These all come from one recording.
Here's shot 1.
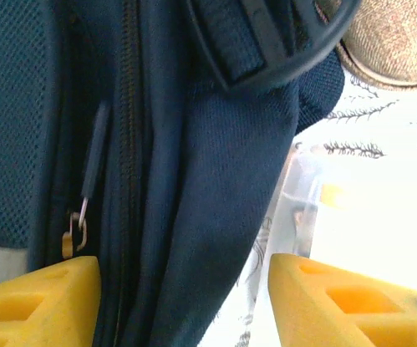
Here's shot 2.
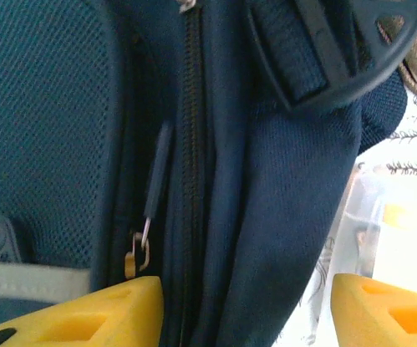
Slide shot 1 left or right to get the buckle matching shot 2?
right
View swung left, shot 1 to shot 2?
yes
